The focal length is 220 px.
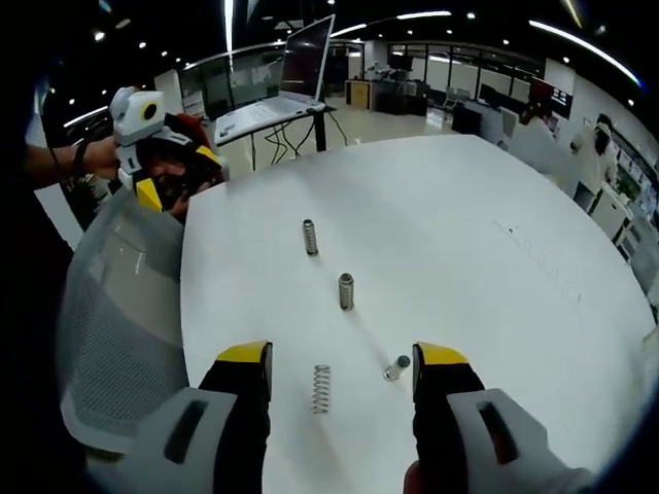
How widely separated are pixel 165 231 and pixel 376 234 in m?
0.411

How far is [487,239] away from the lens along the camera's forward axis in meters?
0.324

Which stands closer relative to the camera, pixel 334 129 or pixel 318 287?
pixel 318 287

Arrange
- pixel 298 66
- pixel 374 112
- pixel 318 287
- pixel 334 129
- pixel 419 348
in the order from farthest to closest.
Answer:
pixel 374 112 > pixel 334 129 > pixel 298 66 > pixel 318 287 > pixel 419 348

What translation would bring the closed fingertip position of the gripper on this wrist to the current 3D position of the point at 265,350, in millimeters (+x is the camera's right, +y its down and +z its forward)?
(-40, -13, -31)

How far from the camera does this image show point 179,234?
1.241ft

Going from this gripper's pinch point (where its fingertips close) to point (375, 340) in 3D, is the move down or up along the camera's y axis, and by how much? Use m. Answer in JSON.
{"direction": "down", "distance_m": 0.036}

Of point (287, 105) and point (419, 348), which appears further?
point (287, 105)

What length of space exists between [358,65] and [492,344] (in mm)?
6048

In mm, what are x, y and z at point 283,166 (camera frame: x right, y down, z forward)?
(-143, -226, 533)

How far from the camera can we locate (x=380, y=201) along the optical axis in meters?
0.402

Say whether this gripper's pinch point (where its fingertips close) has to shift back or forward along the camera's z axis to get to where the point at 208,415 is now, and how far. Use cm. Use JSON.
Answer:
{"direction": "back", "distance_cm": 8.1}

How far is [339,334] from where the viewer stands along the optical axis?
232 millimetres

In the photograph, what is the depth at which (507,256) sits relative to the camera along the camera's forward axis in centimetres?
29.3

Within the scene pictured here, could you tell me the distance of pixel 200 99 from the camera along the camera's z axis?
3.586 meters

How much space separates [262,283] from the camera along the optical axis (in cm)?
28.3

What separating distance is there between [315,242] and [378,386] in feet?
0.653

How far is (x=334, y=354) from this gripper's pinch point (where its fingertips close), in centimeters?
10.3

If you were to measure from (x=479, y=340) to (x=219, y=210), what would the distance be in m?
0.511

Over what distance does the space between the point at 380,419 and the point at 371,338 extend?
9.3 centimetres

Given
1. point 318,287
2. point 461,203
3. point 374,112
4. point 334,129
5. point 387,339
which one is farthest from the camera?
point 374,112

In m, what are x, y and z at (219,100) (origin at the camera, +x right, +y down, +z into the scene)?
(-3.060, -3.925, 4.021)

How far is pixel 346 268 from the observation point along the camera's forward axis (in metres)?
0.297

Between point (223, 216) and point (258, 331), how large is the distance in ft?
0.886

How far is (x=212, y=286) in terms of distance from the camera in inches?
11.04

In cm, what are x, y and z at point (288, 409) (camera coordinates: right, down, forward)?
(-4.9, 15.9, 17.4)

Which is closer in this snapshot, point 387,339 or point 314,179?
point 387,339
